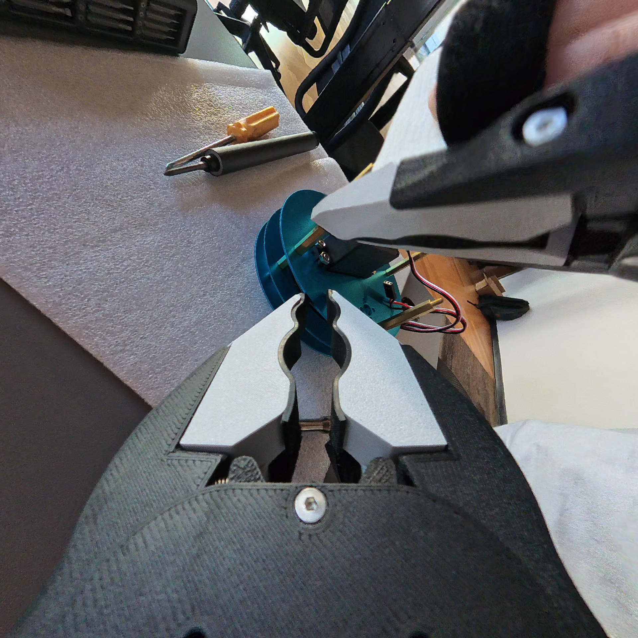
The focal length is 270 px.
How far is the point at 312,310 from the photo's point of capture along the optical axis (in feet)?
0.502

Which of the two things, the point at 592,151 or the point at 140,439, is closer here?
the point at 592,151

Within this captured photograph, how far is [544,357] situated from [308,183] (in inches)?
119.64

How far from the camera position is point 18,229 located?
0.111m

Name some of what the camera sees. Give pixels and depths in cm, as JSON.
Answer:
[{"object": "dark bit case", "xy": [96, 20], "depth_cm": 16.3}, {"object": "black servo block", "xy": [355, 257], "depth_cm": 15.6}, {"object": "black-handled driver", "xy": [255, 155], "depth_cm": 20.8}, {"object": "teal round plate assembly", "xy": [342, 283], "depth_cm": 17.0}, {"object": "grey foam mat", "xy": [103, 221], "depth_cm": 13.3}]

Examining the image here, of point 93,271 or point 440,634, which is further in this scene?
point 93,271

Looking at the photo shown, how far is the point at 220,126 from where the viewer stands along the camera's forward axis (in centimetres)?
21.4

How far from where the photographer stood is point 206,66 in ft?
0.739

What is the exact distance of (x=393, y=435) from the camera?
2.60 inches

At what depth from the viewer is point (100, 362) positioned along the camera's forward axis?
113 mm

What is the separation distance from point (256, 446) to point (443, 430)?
0.047 metres

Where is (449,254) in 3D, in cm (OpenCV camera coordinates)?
(5.7, -2.8, 11.7)

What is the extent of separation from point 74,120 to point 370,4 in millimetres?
1228

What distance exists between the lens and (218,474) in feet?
0.197

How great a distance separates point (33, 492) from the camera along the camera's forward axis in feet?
0.295

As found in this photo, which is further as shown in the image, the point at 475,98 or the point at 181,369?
the point at 181,369

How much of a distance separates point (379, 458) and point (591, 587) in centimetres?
28.1

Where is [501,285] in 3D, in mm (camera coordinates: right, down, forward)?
(2252, -417, 3308)
